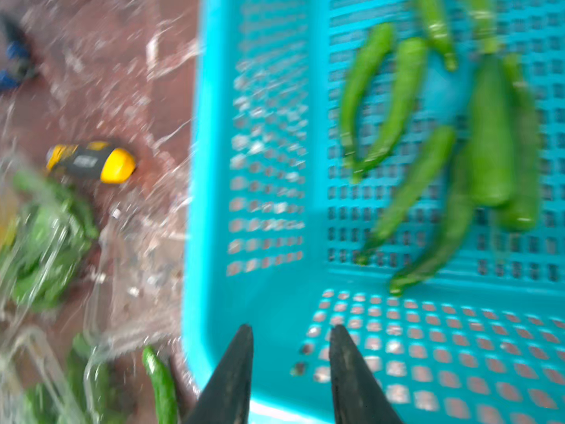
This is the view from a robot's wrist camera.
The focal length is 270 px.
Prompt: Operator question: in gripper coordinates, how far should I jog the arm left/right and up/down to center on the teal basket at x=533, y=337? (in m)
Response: 0.123m to the right; 0.035m down.

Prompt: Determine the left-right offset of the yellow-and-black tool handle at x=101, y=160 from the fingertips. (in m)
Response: 0.201m to the left.

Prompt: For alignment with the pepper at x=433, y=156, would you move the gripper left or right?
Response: Right.

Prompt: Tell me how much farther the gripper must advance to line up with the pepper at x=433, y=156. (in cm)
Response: About 9.6cm.

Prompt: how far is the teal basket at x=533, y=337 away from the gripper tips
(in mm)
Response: About 130mm.

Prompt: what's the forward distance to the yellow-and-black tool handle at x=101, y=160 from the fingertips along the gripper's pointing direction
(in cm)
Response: About 19.7cm.

